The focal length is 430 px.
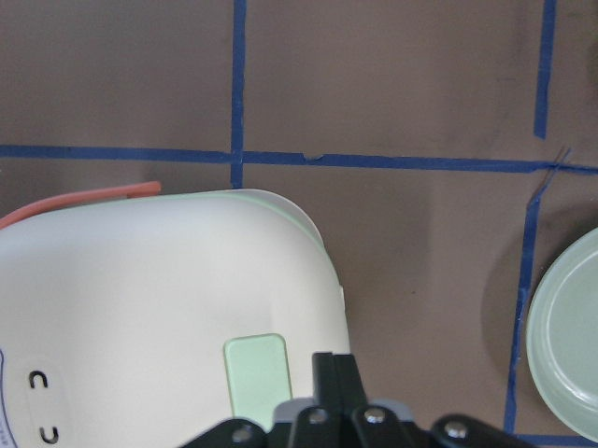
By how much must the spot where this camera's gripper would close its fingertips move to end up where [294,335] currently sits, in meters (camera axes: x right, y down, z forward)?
(-0.014, -0.011, 0.022)

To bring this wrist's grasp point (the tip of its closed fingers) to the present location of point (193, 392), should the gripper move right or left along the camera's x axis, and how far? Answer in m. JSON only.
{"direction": "left", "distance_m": 0.057}

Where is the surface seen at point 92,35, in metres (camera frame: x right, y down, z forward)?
(-0.166, -0.151, 0.345)

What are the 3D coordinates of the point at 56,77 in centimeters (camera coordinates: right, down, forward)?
(-19.7, -11.9, 35.0)

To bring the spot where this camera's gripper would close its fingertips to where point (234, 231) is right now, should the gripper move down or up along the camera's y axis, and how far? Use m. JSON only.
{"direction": "up", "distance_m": 0.054}

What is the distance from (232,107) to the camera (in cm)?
35.1

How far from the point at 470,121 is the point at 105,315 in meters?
0.300

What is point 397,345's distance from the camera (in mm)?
372

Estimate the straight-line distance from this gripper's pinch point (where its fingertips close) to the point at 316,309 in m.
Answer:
0.033

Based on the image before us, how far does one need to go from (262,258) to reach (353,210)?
0.189m

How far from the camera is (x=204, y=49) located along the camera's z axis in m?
0.345

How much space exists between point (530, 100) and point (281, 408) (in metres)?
0.316

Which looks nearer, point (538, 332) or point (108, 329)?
point (108, 329)

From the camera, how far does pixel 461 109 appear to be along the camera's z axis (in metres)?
0.347

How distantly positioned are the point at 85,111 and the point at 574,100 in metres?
0.393

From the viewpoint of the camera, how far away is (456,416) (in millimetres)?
108

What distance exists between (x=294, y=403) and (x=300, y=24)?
290 mm

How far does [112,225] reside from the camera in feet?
0.605

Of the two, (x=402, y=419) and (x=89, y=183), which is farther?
(x=89, y=183)

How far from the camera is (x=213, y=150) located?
1.166 ft

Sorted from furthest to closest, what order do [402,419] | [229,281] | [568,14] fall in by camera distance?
[568,14], [229,281], [402,419]

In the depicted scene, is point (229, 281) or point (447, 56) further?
point (447, 56)

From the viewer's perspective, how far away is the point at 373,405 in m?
0.119

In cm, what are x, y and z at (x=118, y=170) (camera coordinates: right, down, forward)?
(-15.1, -4.4, 35.9)

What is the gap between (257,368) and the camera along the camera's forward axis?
180mm

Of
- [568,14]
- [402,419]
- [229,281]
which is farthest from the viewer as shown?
[568,14]

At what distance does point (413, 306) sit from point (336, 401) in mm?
259
